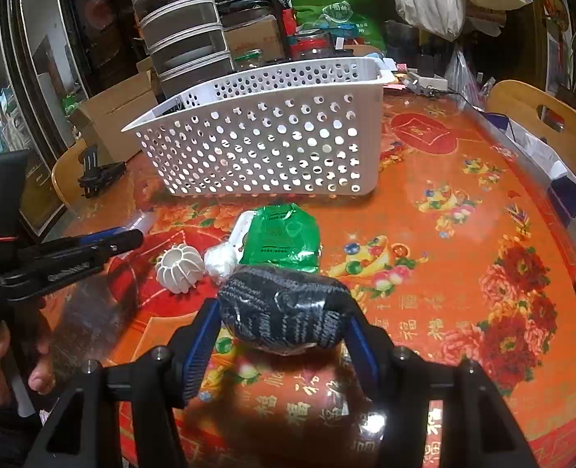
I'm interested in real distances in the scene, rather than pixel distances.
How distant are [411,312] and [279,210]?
0.144 metres

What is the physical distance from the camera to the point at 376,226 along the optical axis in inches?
8.78

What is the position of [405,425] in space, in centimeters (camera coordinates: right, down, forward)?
(3.0, 4.7, 4.3)

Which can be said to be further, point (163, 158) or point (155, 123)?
point (163, 158)

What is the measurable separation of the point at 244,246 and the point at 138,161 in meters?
0.456

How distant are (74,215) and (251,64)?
52.9 centimetres

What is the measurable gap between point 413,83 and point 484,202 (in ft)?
1.478

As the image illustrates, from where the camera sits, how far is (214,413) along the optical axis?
0.429 feet

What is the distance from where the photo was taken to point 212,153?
233 mm

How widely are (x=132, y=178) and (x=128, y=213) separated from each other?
145 millimetres

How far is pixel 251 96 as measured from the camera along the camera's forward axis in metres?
0.176

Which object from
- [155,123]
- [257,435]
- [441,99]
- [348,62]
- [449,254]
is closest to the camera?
[257,435]

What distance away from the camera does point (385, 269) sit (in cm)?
18.9

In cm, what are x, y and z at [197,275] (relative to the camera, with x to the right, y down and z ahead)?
(-7.6, 3.5, 20.1)

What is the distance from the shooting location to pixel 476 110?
0.414m

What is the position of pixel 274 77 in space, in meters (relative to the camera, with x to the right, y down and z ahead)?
(-0.020, -0.248, 0.341)

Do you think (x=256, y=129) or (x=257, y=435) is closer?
(x=257, y=435)

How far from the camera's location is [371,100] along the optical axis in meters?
0.163

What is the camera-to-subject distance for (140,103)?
0.509 m

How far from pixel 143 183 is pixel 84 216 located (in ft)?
0.491

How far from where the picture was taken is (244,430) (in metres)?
0.121

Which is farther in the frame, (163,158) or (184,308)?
(163,158)

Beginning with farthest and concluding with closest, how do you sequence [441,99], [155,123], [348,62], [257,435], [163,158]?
[441,99], [348,62], [163,158], [155,123], [257,435]
